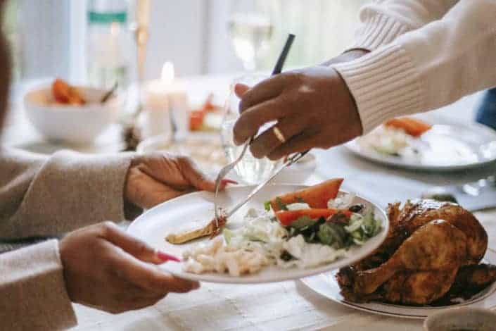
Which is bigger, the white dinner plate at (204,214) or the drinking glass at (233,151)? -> The white dinner plate.
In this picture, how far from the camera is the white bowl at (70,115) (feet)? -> 5.8 feet.
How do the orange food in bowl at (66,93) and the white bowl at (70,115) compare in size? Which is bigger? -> The white bowl.
